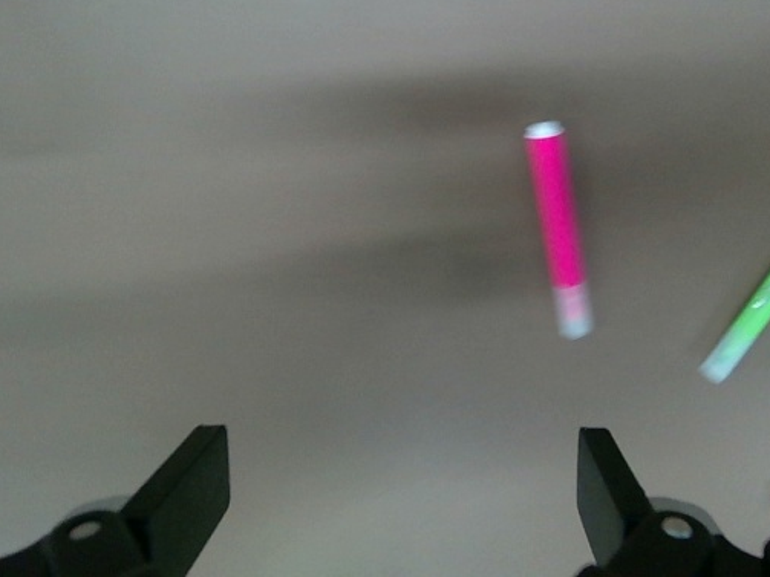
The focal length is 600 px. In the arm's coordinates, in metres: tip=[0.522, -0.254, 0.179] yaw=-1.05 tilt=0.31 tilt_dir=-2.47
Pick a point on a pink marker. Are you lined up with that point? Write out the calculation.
Pink marker: at (556, 227)
Where the gripper would land: (407, 201)
Gap right in the image: about 0.085 m
Gap up in the image: about -0.017 m
Image right, in the arm's axes = (cos(yaw), sin(yaw)) = (cos(-1.05), sin(-1.05)) = (0.498, -0.867)
Image up, in the arm's axes = (-sin(yaw), cos(yaw)) = (0.867, 0.498)
Move = gap right * image right + gap up * image up = 0.085 * (0.498, -0.867) + (-0.017) * (0.867, 0.498) = (0.028, -0.082) m
Goal = tip + move = (0.522, -0.254) + (0.028, -0.082) = (0.550, -0.336) m
Length of the move = sqrt(0.028^2 + (-0.082)^2) = 0.087 m
Lined up (within 0.02 m)? 0.087 >= 0.02, so no
